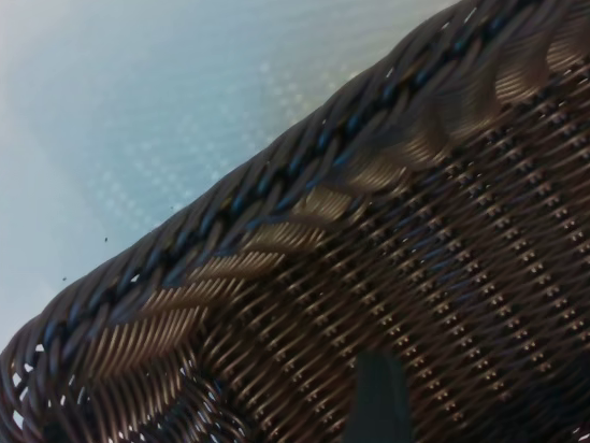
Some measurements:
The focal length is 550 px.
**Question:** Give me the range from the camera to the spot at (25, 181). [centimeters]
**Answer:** I'd say 27.0cm.

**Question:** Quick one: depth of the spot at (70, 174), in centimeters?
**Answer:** 26.7cm.

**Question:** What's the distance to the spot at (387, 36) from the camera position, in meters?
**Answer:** I'd estimate 0.235m.

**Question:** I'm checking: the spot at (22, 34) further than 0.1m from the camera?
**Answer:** yep

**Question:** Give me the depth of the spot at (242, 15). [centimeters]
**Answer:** The depth is 24.0cm.

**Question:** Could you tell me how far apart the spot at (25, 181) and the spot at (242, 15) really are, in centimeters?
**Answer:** About 13.2cm apart.

